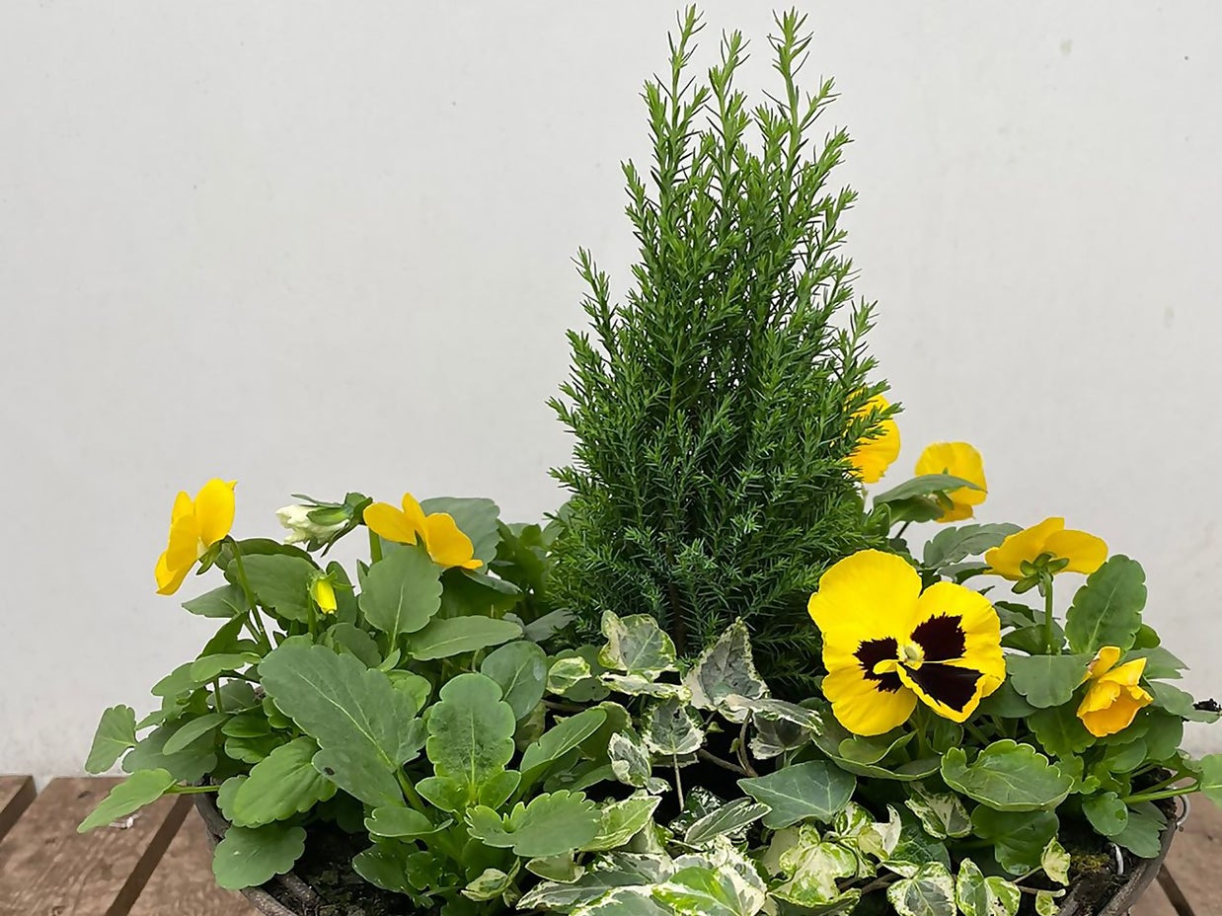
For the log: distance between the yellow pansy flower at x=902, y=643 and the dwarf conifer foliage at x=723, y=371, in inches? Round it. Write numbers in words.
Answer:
Four inches.
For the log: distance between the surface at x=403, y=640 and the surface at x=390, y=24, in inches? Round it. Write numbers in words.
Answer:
Thirteen inches.
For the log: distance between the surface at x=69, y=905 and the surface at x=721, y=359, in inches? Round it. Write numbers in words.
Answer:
Seventeen inches.
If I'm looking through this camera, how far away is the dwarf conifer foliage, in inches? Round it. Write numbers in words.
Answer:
Twenty-six inches.
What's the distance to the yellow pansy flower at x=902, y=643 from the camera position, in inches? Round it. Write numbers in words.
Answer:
Twenty-five inches.
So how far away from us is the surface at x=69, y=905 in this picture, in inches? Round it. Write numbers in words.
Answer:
Thirty-five inches.
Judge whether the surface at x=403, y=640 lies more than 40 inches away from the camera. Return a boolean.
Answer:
False
